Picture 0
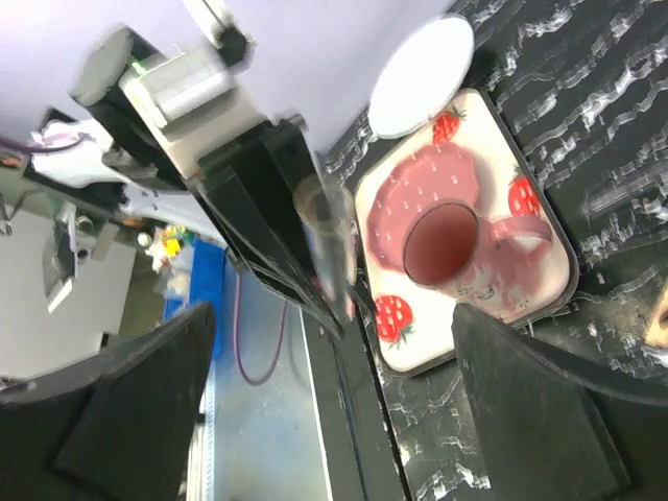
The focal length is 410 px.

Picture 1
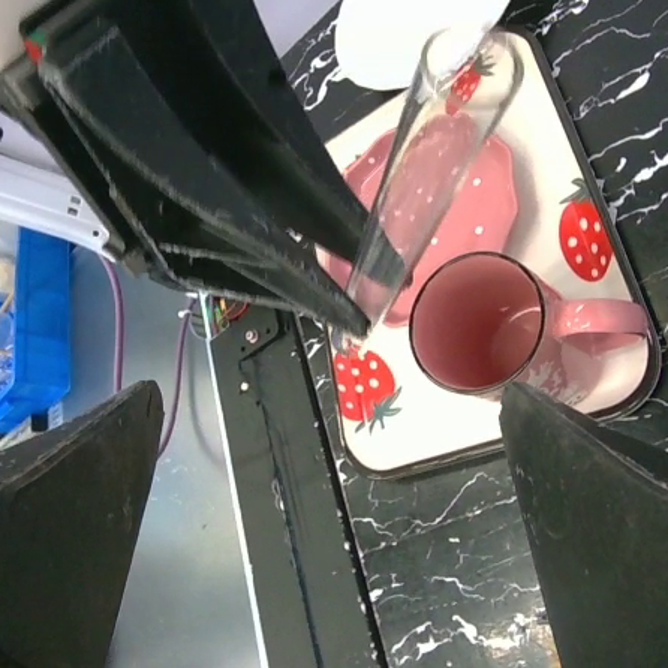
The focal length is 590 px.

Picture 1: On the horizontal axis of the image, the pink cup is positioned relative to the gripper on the right.
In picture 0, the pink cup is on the right.
